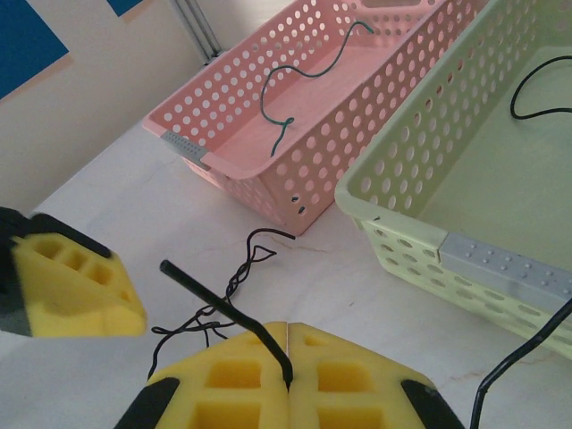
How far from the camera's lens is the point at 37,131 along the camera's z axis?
23.23 inches

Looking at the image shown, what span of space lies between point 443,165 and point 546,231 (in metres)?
0.08

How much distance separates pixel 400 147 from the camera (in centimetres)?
21.3

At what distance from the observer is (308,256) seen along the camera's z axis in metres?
0.27

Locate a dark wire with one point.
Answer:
(309, 75)

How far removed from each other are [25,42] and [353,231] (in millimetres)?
605

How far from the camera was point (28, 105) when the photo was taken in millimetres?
570

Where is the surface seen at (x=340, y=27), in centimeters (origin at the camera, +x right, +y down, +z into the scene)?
(7.3, -24.2, 45.1)

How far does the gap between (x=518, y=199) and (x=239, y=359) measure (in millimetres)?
230

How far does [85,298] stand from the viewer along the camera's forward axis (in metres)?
0.15

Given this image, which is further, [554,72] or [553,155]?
[554,72]

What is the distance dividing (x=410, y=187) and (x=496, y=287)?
11.1 centimetres

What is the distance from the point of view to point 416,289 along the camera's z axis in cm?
22.0

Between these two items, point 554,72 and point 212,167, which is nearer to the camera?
point 212,167

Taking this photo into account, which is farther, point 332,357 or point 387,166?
point 387,166

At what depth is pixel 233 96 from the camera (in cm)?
41.2

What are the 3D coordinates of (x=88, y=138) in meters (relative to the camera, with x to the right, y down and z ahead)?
(-0.363, -0.141, 0.649)

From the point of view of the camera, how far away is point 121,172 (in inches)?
19.65

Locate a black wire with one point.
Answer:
(231, 308)
